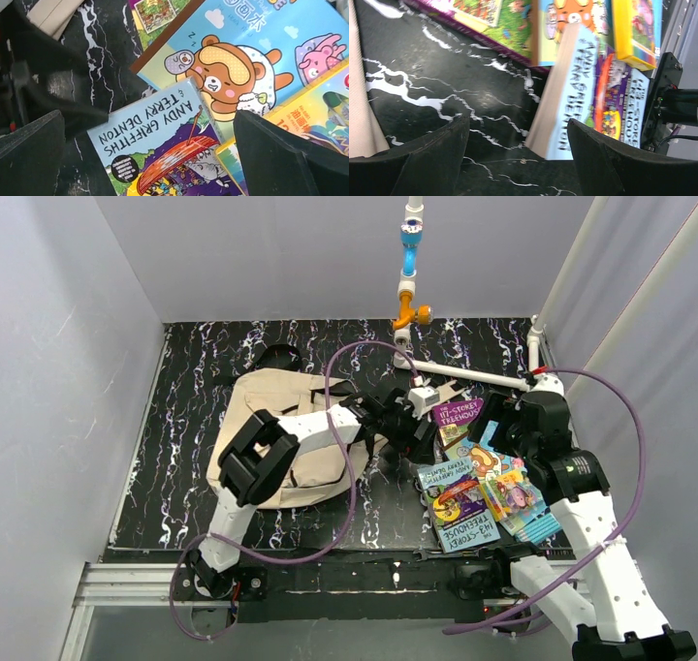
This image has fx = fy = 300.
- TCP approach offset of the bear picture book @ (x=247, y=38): 14 centimeters
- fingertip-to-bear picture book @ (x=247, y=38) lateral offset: right: 10 centimeters
